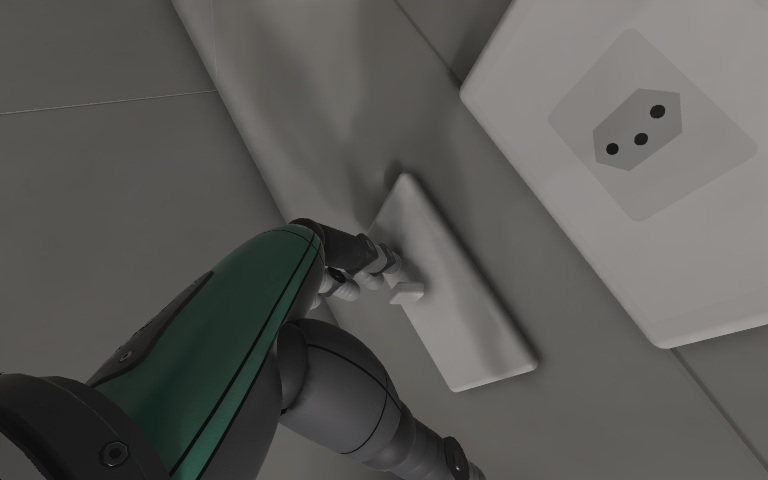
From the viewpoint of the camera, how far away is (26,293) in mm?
318

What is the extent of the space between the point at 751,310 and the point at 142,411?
14.2 centimetres

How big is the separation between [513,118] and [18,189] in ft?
1.511

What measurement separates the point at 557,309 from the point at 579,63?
95 mm

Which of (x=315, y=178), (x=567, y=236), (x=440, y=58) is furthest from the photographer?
(x=315, y=178)

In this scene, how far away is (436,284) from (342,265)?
63 millimetres

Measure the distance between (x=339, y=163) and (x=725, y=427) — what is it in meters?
0.242

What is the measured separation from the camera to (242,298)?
0.093 metres

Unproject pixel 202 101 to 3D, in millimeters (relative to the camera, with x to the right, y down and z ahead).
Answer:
(-237, -181, 479)

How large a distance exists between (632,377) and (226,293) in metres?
0.145

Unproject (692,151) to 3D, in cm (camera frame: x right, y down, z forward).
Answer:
(7.9, -2.3, 9.4)

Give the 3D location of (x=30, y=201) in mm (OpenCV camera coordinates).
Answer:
(-342, -37, 355)

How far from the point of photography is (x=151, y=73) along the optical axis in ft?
1.558

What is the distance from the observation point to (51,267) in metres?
0.334

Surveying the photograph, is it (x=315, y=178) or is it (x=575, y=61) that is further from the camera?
(x=315, y=178)

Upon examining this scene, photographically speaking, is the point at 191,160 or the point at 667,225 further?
the point at 191,160

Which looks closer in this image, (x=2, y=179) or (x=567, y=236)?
(x=567, y=236)

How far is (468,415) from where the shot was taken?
239mm

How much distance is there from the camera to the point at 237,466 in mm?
71

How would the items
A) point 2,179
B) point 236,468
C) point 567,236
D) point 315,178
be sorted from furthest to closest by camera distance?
point 2,179 > point 315,178 > point 567,236 > point 236,468

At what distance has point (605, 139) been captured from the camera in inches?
4.32

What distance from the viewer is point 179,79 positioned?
48.5cm

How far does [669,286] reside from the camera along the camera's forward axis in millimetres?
108
